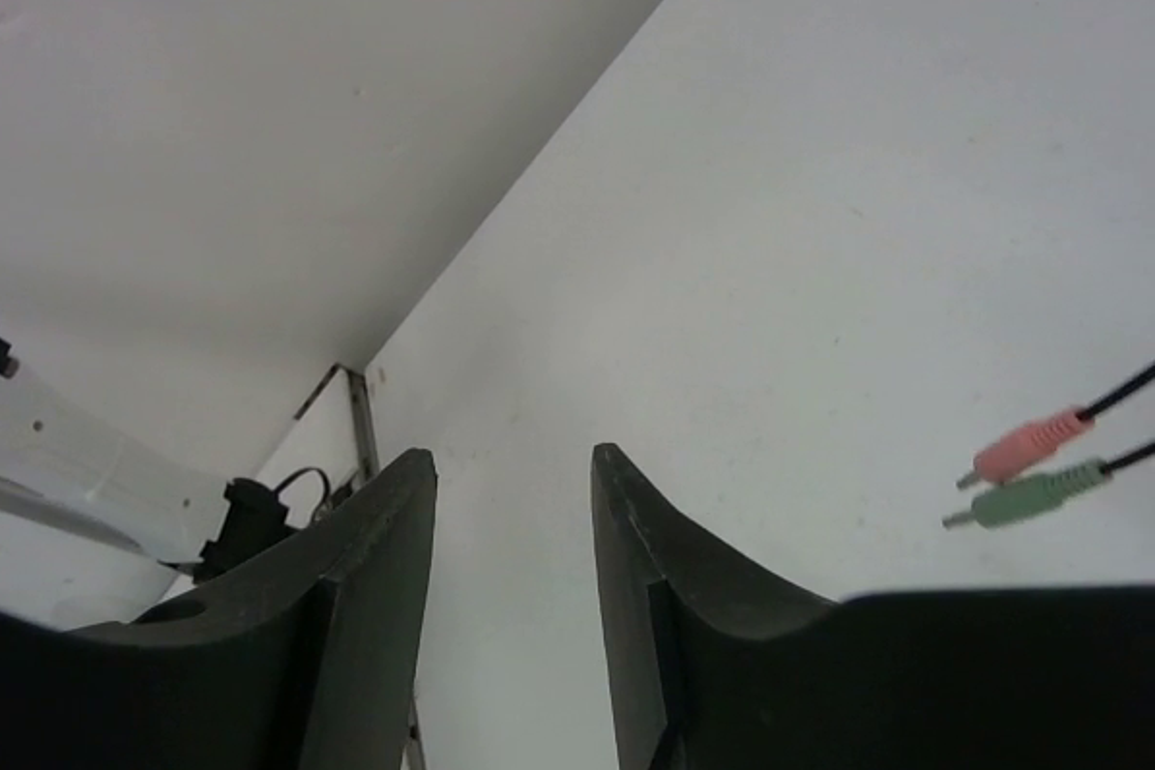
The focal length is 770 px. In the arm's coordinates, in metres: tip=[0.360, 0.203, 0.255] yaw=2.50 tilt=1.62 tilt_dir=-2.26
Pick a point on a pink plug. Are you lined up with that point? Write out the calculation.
Pink plug: at (1036, 444)
Spot straight below the gripper: (980, 740)
Offset right in the picture: about 0.064 m
Offset up in the picture: about 0.089 m
Picture right, in the arm's axes = (cos(yaw), sin(yaw)) = (cos(2.50), sin(2.50)) = (-0.801, 0.598)
Picture up, in the arm's axes = (-sin(yaw), cos(yaw)) = (-0.598, -0.801)
Move = offset right * picture right + offset up * picture up = 0.064 * (-0.801, 0.598) + 0.089 * (-0.598, -0.801) = (-0.104, -0.033) m
Goal = tip + move = (0.360, 0.203) + (-0.104, -0.033) = (0.256, 0.170) m
Distance to move = sqrt((-0.104)^2 + (-0.033)^2) = 0.109 m
Lined up (within 0.02 m)? 0.109 >= 0.02, so no
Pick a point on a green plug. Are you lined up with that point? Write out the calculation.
Green plug: at (1036, 494)
Spot straight below the gripper: (980, 740)
Offset right in the picture: about 0.055 m
Offset up in the picture: about 0.073 m
Picture right, in the arm's axes = (cos(yaw), sin(yaw)) = (cos(2.50), sin(2.50)) = (-0.801, 0.598)
Picture up, in the arm's axes = (-sin(yaw), cos(yaw)) = (-0.598, -0.801)
Move = offset right * picture right + offset up * picture up = 0.055 * (-0.801, 0.598) + 0.073 * (-0.598, -0.801) = (-0.088, -0.026) m
Goal = tip + move = (0.360, 0.203) + (-0.088, -0.026) = (0.272, 0.177) m
Distance to move = sqrt((-0.088)^2 + (-0.026)^2) = 0.092 m
Lined up (within 0.02 m)? 0.092 >= 0.02, so no
